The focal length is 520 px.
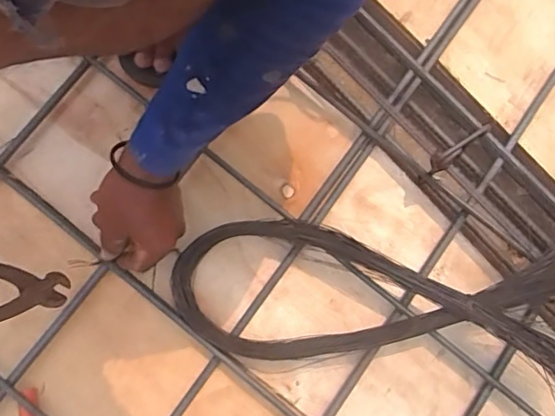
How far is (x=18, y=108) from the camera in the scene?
610mm

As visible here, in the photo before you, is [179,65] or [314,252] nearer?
[179,65]

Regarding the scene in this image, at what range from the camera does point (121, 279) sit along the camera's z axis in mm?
551

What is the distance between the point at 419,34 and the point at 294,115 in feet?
0.553

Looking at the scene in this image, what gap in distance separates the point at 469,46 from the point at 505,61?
43mm

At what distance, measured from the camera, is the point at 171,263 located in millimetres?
555

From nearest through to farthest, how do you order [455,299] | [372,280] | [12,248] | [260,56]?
[260,56]
[455,299]
[372,280]
[12,248]

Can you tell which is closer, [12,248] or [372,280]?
[372,280]

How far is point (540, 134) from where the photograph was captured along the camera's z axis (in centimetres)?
53.6

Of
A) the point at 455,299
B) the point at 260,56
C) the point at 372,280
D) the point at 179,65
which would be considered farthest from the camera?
the point at 372,280

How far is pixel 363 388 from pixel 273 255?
0.539ft

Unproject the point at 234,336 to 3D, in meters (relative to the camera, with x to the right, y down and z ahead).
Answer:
(-0.043, 0.131, 0.531)

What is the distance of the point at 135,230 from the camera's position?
1.614 feet

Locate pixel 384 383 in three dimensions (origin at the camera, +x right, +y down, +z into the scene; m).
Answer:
(0.109, 0.178, 0.517)

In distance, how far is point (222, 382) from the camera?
0.529 meters

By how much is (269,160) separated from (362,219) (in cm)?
12.3

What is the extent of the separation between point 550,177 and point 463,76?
0.145 m

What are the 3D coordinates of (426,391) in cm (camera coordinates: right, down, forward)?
(15.0, 18.5, 50.8)

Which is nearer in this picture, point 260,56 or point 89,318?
point 260,56

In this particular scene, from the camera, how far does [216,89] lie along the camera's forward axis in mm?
408

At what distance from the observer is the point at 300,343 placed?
515mm

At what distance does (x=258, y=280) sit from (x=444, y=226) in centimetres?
20.5

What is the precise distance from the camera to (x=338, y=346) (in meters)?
0.500
